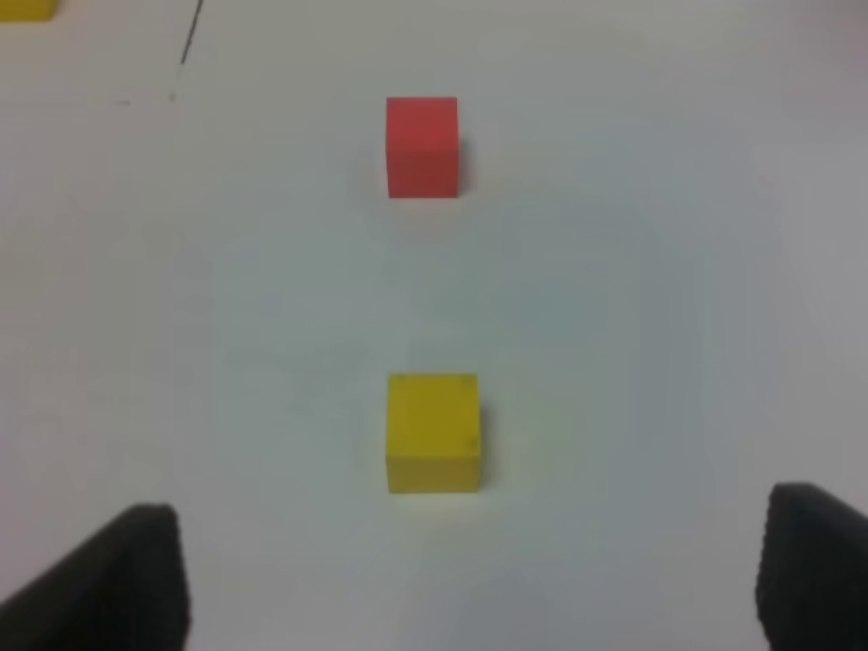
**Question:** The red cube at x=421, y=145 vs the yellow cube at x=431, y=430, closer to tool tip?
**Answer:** Closer one's the yellow cube.

